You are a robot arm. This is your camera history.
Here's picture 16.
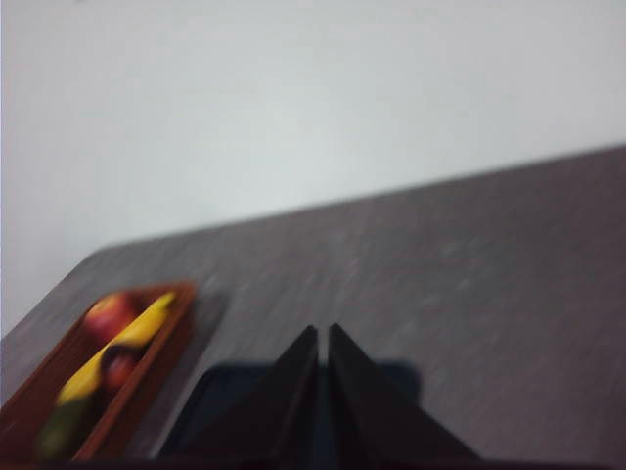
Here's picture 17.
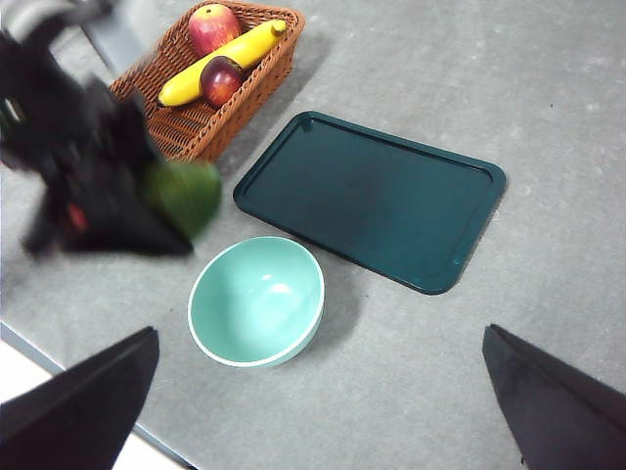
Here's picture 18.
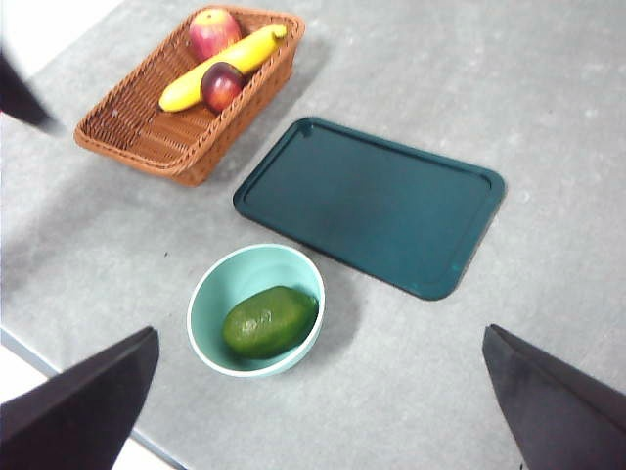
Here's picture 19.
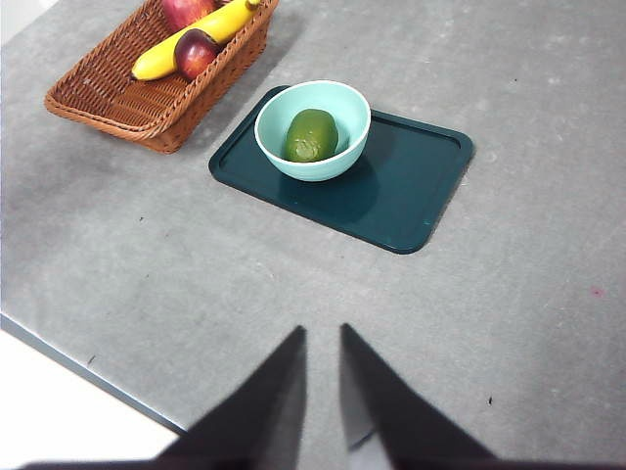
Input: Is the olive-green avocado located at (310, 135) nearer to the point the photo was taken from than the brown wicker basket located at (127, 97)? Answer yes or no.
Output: Yes.
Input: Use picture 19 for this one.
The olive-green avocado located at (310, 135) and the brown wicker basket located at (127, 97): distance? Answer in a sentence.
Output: Measured in 3D, the distance from the olive-green avocado located at (310, 135) to the brown wicker basket located at (127, 97) is 30.2cm.
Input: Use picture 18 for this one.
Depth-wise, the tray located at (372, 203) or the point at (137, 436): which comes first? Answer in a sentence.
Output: Between the tray located at (372, 203) and the point at (137, 436), the one that comes first in depth is the point at (137, 436).
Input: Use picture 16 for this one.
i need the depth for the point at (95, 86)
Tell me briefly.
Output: From the lens, the point at (95, 86) is about 80.0cm away.
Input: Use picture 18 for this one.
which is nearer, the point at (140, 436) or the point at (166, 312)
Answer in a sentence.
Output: Measured from the camera, the closer of the point at (140, 436) and the point at (166, 312) is the point at (140, 436).
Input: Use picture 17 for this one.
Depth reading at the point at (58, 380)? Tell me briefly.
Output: The camera is separated from the point at (58, 380) by 9.1cm.
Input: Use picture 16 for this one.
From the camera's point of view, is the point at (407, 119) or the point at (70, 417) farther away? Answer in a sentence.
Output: As for the point at (70, 417) and the point at (407, 119), the farther away is the point at (407, 119).
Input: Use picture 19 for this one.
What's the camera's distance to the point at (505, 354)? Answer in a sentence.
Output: Seen from the camera, the point at (505, 354) lies at a depth of 35.5cm.
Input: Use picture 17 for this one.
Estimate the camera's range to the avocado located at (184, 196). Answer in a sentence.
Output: In camera coordinates, the avocado located at (184, 196) has a depth of 29.5cm.
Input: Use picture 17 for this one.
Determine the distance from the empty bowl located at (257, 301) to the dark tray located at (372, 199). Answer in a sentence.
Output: The empty bowl located at (257, 301) and the dark tray located at (372, 199) sit about 16.1cm from each other.
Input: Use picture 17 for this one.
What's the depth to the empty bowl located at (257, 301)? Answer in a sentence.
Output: The camera sees the empty bowl located at (257, 301) at a depth of 42.6cm.
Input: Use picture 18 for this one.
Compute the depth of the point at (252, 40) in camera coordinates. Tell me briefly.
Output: Measured from the camera, the point at (252, 40) is 56.9cm away.
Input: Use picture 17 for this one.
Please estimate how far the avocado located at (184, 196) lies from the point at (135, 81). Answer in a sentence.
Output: The avocado located at (184, 196) and the point at (135, 81) sit about 37.3cm from each other.
